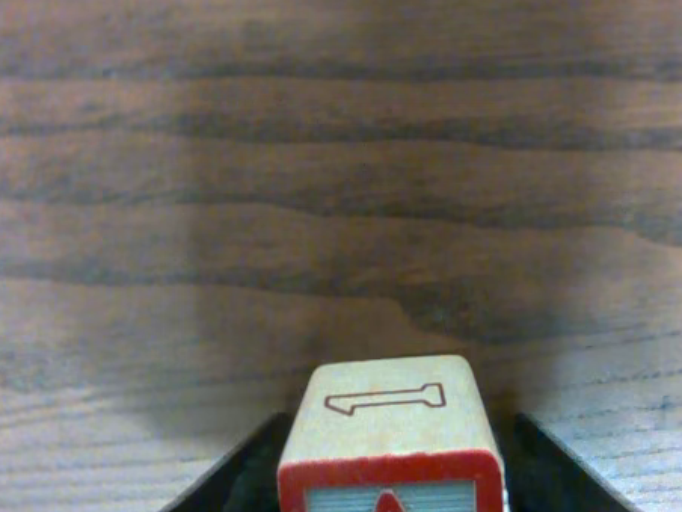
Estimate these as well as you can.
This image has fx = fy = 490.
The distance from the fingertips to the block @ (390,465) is 3.2 centimeters.
